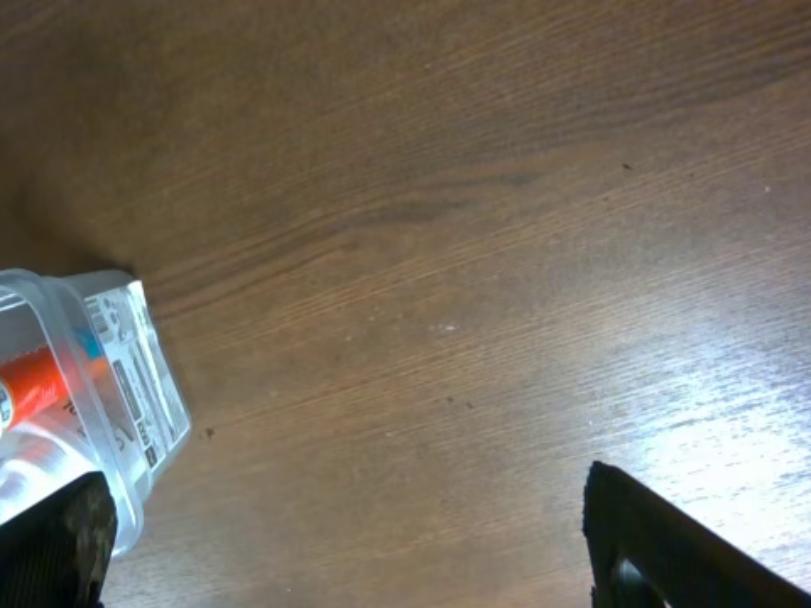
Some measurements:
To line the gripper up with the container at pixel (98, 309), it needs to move 11.0 centimeters to the left.
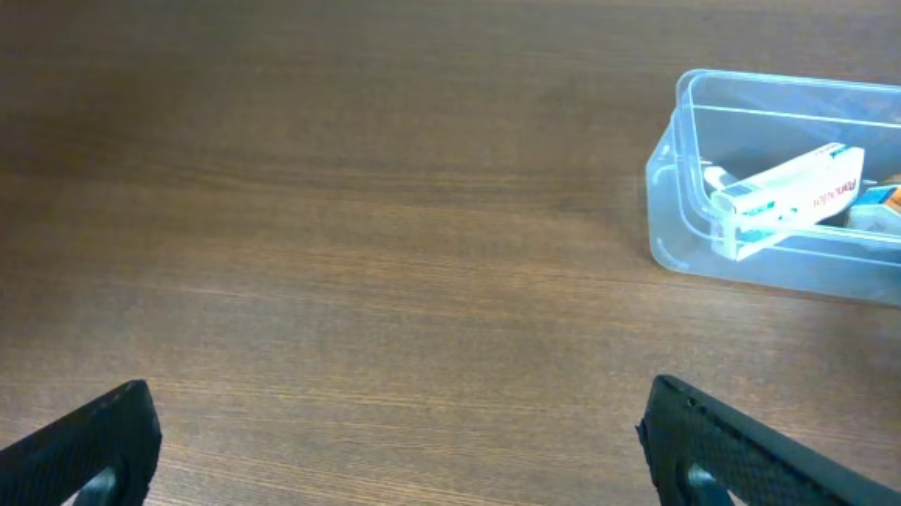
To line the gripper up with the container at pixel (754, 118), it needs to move 27.1 centimeters to the right.
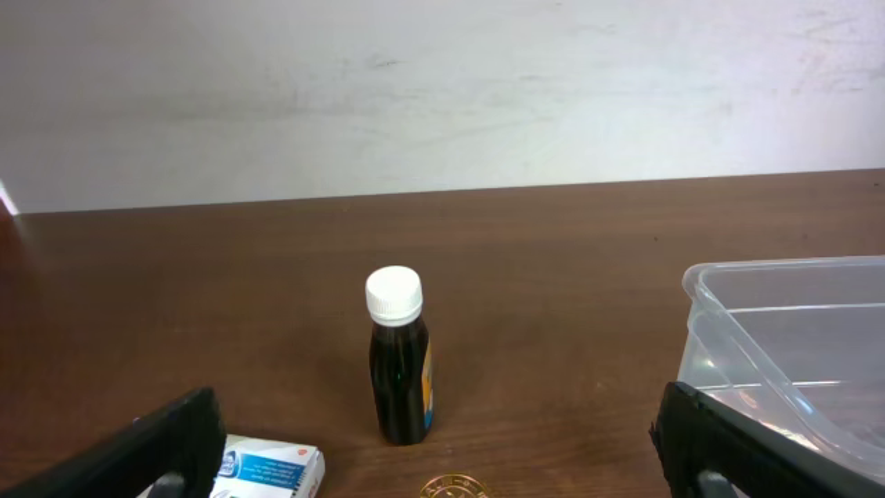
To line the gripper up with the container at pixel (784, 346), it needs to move 22.9 centimeters to the right.
